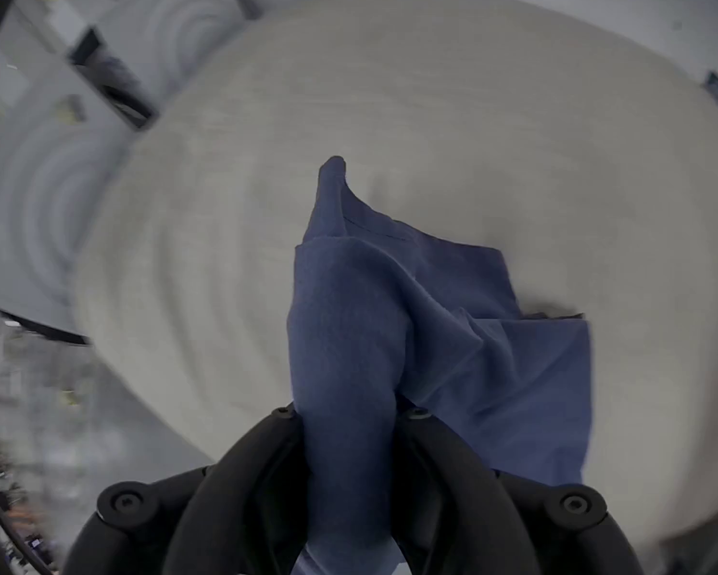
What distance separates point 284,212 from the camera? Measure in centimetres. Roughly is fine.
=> 27
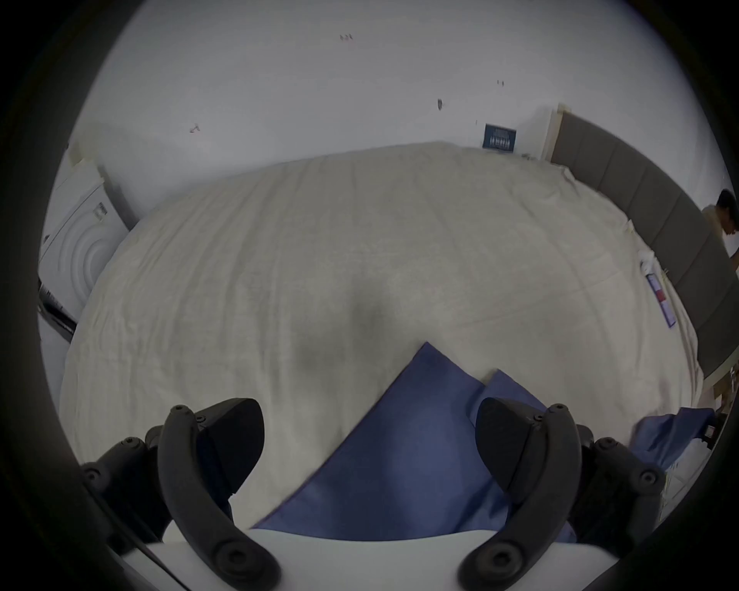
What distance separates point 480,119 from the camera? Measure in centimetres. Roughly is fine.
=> 63
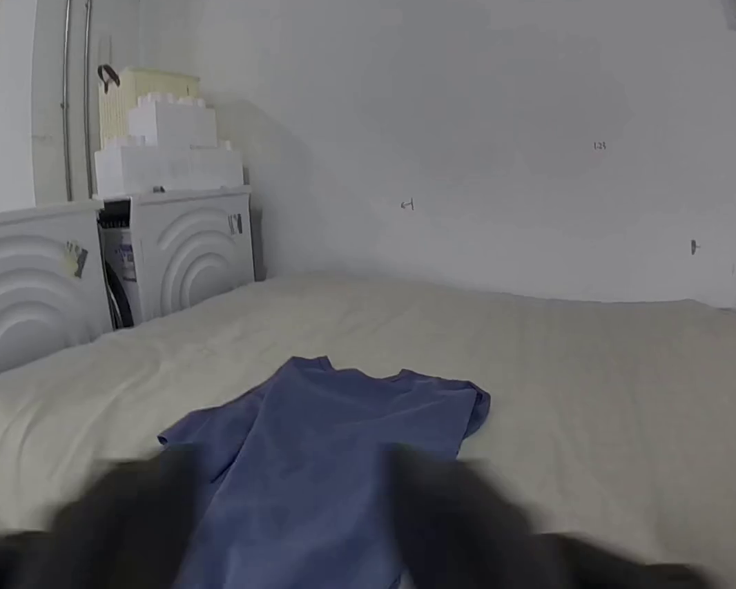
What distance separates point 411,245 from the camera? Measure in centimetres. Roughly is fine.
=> 135
